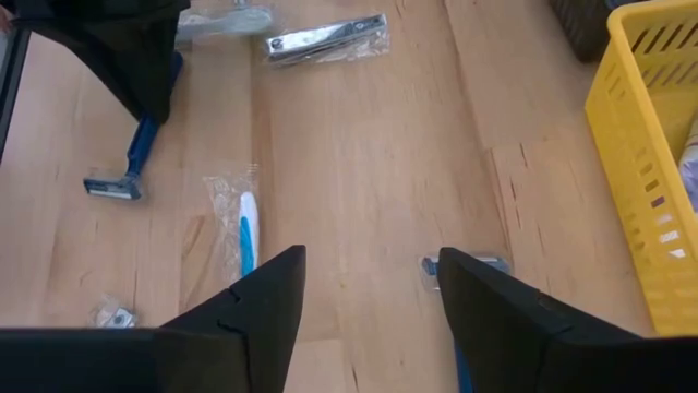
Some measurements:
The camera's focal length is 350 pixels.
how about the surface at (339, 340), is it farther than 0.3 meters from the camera no
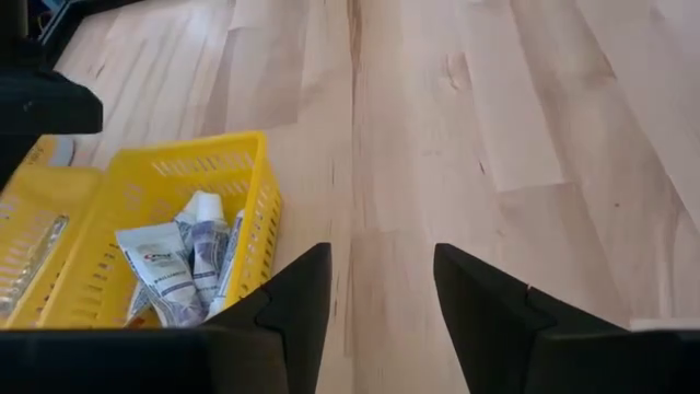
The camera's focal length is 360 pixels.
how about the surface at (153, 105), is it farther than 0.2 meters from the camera yes
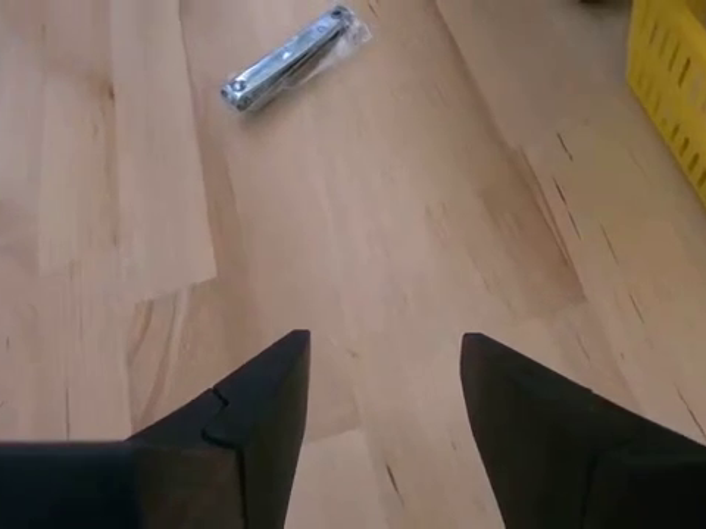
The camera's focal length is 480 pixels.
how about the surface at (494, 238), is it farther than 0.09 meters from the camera yes
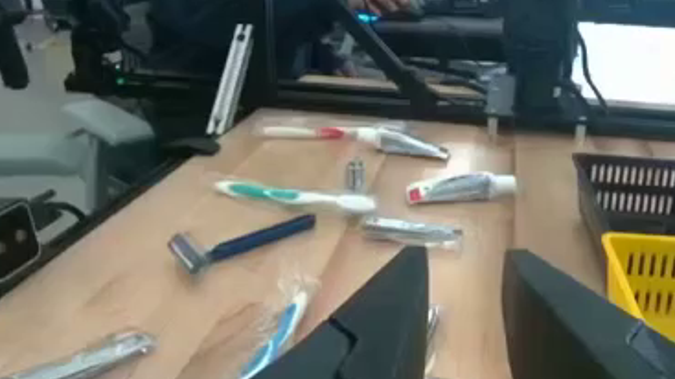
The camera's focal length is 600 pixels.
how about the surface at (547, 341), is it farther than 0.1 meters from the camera no
